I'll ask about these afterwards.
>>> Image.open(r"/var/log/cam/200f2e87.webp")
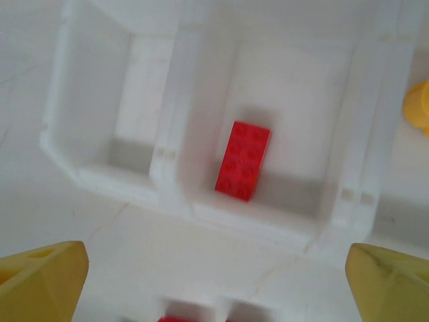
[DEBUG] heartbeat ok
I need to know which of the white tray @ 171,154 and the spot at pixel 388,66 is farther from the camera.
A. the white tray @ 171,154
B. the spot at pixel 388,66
A.
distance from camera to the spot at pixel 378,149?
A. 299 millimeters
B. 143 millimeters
B.
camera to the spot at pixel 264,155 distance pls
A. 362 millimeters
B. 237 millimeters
B.
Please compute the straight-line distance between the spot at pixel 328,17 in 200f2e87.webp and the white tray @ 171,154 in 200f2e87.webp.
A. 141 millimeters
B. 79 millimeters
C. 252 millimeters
A.
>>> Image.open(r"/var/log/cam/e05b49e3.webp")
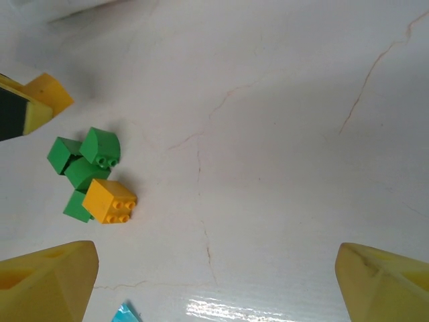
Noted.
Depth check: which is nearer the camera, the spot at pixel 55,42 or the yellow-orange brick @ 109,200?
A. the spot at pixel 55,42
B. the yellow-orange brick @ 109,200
B.
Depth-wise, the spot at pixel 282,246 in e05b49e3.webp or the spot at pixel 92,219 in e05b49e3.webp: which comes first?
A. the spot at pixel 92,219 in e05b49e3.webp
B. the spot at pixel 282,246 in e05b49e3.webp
B.
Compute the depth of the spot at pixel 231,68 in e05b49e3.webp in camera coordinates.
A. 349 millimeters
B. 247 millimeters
B.
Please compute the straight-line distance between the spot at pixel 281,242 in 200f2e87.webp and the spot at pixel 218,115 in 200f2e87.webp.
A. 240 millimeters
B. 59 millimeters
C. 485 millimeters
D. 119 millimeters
D.
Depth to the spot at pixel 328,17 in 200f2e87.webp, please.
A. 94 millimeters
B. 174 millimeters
B.
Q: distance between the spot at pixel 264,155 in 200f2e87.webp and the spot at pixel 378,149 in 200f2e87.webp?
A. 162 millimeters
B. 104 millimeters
B.
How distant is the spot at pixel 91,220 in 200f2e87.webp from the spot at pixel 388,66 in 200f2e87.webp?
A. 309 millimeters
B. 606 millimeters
A.
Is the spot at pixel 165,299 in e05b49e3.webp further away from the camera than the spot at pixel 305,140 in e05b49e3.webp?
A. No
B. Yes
B.
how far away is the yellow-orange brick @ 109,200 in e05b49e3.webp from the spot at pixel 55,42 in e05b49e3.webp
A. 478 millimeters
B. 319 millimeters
B.
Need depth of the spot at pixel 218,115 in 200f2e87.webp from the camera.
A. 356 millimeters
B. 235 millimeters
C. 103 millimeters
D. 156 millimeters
B.
